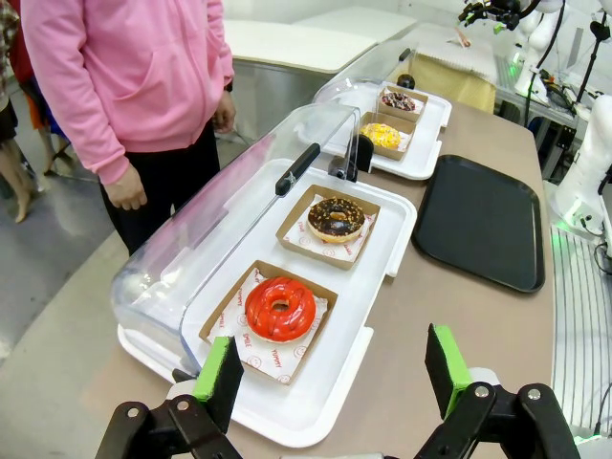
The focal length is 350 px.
### Tell me the distance from the camera to the red donut at (x=280, y=307).
45.4 cm.

### With the spot at pixel (x=551, y=428) as zero, what's the depth of the spot at pixel (x=439, y=104)?
87.2 cm.

### please estimate depth for the black tray at (x=483, y=220)
62.5 cm.

### I'm wondering how far the spot at pixel (x=163, y=42) is from the red donut at (x=280, y=307).
54.6 cm.

### From the camera's point of view, is the spot at pixel (x=163, y=42) or the spot at pixel (x=488, y=354) farther away?
The spot at pixel (x=163, y=42).

### Can you tell how far the spot at pixel (x=455, y=427) is from the camera?
7.6 cm.

### Tell me how far into the scene the spot at pixel (x=339, y=317) sits, measured from the camera.
46.7 cm.

### Depth reading at the spot at pixel (x=426, y=376)?
41.4 cm.

